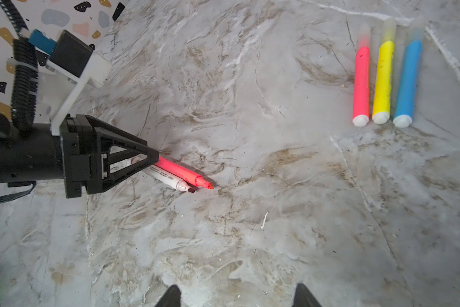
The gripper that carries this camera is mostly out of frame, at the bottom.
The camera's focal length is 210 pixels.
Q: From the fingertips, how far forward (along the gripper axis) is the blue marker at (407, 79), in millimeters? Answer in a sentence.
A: Ignoring sideways offset, the blue marker at (407, 79) is ahead of the fingertips along the approach axis by 172 millimeters.
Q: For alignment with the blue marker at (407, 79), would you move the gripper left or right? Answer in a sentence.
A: The lateral correction needed for the blue marker at (407, 79) is to the right.
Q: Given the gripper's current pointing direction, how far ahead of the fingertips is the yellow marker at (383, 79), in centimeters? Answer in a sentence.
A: Depth-wise, along the approach, the yellow marker at (383, 79) lies in front of the fingers by 18.4 centimeters.
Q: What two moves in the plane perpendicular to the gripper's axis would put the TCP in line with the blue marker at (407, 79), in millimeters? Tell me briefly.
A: It's 180 millimeters to the right and 74 millimeters up.
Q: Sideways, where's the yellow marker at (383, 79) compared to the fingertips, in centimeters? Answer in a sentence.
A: The left/right displacement of the yellow marker at (383, 79) relative to the tool tip is 16.3 centimeters to the right.
